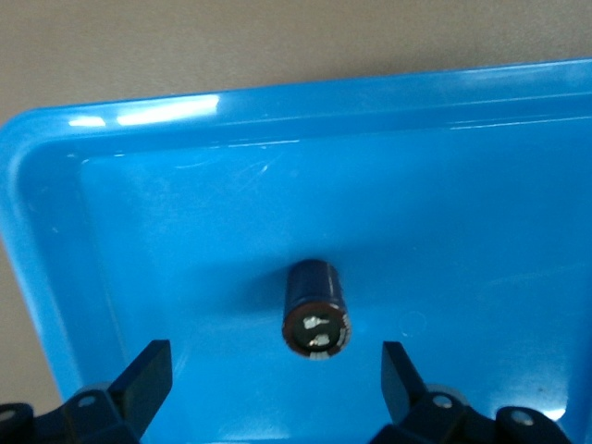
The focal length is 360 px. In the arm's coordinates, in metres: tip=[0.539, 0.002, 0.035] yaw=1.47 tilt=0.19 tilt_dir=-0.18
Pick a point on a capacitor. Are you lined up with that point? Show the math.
Capacitor: at (317, 327)
Going straight down, the gripper lands at: (281, 314)
Gap right in the image ≈ 0.019 m
Gap up in the image ≈ 0.020 m (as if seen from straight overhead; perspective puts the point's pixel below the landing spot)
Image right, in the arm's axes = (cos(yaw), sin(yaw)) = (cos(1.47), sin(1.47)) = (0.101, 0.995)
Image up, in the arm's axes = (-sin(yaw), cos(yaw)) = (-0.995, 0.101)
Move = gap right × image right + gap up × image up = 0.019 × (0.101, 0.995) + 0.020 × (-0.995, 0.101) = (-0.018, 0.021) m
New position = tip + move = (0.539, 0.002) + (-0.018, 0.021) = (0.521, 0.023) m
Length of the move = √((-0.018)² + 0.021²) = 0.028 m
Lined up (within 0.02 m)? 0.028 ≥ 0.02, so no
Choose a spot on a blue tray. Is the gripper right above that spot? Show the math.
Blue tray: at (159, 217)
Going straight down, the gripper lands at: (281, 314)
Gap right in the image ≈ -0.062 m
Gap up in the image ≈ 0.059 m
Image right, in the arm's axes = (cos(yaw), sin(yaw)) = (cos(1.47), sin(1.47)) = (0.101, 0.995)
Image up, in the arm's axes = (-sin(yaw), cos(yaw)) = (-0.995, 0.101)
Move = gap right × image right + gap up × image up = -0.062 × (0.101, 0.995) + 0.059 × (-0.995, 0.101) = (-0.065, -0.056) m
New position = tip + move = (0.539, 0.002) + (-0.065, -0.056) = (0.474, -0.054) m
Length of the move = √((-0.065)² + (-0.056)²) = 0.086 m
Lined up (within 0.02 m)? 0.086 ≥ 0.02, so no
